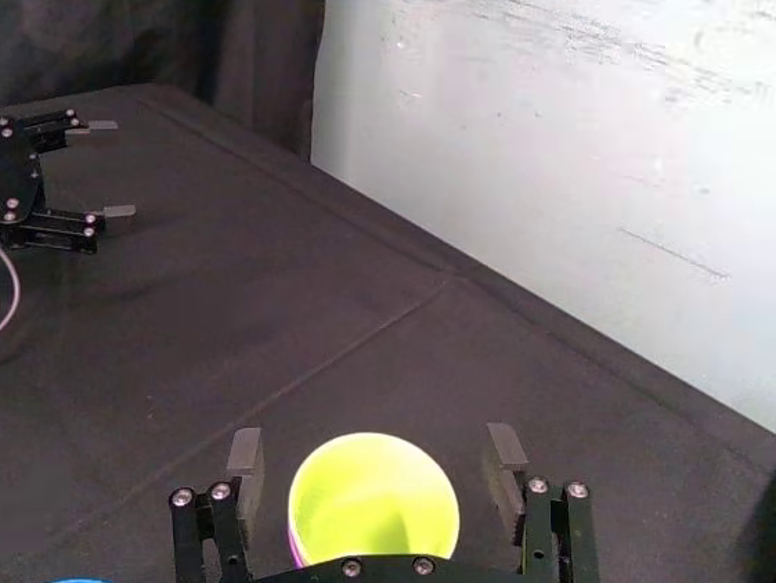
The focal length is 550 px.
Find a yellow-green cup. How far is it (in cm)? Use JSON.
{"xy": [368, 493], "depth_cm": 25.0}
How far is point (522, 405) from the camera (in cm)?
36.5
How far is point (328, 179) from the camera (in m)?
0.602
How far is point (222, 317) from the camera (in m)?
0.414
